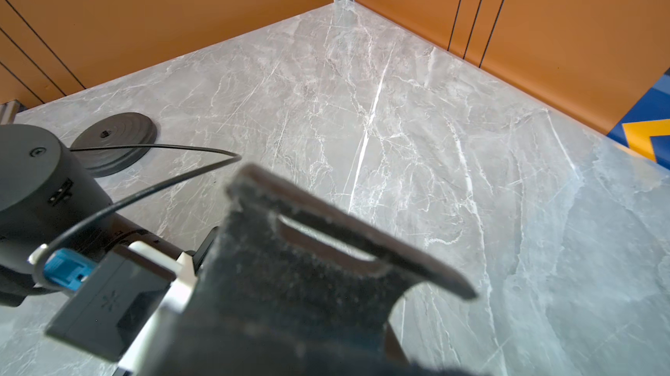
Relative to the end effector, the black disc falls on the left.
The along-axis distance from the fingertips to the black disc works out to thirty centimetres.
